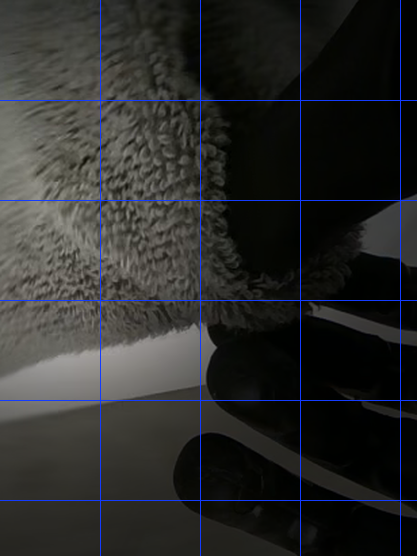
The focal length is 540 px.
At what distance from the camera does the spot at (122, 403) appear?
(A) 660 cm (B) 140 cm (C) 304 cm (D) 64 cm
D
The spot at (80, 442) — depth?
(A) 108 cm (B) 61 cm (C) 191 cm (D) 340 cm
B
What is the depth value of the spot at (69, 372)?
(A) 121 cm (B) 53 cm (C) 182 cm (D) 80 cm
B
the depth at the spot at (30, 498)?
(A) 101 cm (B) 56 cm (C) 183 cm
B
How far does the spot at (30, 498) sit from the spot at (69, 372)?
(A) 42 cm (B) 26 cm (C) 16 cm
C
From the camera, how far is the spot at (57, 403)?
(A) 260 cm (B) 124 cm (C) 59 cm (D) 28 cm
C
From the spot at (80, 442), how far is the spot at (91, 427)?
2 cm
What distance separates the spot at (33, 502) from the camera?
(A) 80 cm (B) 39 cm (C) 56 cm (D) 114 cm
C
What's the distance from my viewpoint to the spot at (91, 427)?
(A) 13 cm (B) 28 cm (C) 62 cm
C
